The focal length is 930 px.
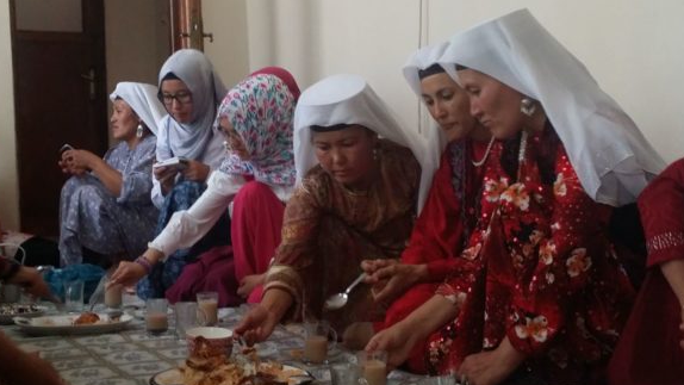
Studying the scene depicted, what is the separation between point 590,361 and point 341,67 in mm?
2772

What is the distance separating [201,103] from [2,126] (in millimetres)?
1766

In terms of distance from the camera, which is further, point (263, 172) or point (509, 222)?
point (263, 172)

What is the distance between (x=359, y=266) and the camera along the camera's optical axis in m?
3.06

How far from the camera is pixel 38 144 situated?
7479 mm

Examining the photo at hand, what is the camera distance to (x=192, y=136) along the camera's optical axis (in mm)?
4546

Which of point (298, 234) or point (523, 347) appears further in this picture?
point (298, 234)

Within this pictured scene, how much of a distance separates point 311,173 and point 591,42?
0.99m

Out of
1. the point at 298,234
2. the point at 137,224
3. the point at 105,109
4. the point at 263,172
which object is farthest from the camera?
the point at 105,109

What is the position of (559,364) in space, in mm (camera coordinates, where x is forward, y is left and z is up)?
(2246, -521, -412)

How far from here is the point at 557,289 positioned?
2.17 metres

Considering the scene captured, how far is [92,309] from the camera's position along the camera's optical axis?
130 inches

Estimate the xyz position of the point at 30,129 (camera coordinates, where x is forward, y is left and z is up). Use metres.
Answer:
(7.47, 2.54, 0.51)

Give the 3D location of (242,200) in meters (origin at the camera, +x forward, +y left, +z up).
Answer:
(3.69, 0.40, -0.03)

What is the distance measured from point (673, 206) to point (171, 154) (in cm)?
303

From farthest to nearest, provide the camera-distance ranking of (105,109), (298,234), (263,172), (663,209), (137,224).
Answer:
(105,109) > (137,224) > (263,172) > (298,234) > (663,209)

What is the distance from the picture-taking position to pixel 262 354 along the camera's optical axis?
8.54 ft

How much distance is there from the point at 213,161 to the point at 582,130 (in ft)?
8.22

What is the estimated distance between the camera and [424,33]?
3881 mm

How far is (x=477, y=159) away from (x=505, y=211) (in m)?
0.39

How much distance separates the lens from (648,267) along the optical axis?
214 cm

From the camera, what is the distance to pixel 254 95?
378 centimetres

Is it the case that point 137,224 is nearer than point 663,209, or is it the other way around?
point 663,209
